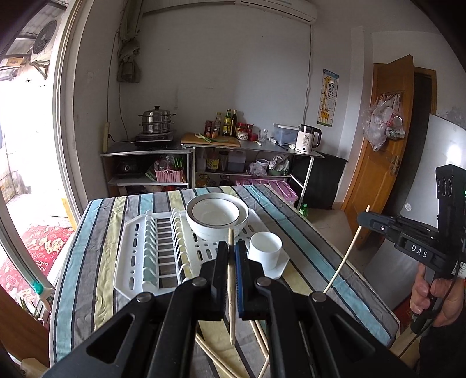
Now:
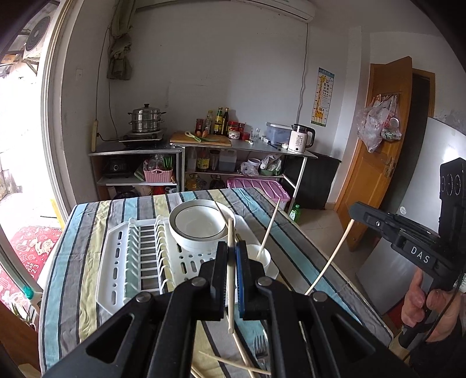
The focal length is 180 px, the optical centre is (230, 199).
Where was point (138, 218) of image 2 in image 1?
[154, 211]
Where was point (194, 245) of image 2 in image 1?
[211, 233]
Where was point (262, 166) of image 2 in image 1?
[270, 167]
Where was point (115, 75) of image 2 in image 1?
[124, 78]
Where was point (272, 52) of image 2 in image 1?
[277, 54]
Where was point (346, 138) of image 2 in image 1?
[352, 137]
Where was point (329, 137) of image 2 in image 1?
[335, 138]
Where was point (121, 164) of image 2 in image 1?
[132, 164]
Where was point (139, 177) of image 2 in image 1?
[150, 177]
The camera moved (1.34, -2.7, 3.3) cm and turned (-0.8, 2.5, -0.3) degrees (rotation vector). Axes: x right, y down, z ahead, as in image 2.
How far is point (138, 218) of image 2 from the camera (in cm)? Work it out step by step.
Match in image 1: (154, 211)
Lens distortion: too large to triangulate
Depth: about 48.7 cm
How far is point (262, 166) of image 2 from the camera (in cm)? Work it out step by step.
Match in image 1: (270, 167)
Lens distortion: small
Corrected for the turn = (270, 167) rotated by (0.8, -2.5, 0.3) degrees = (262, 165)
Shift in y = 165 - 166 = -1 px, too small to triangulate
Depth: about 169.7 cm
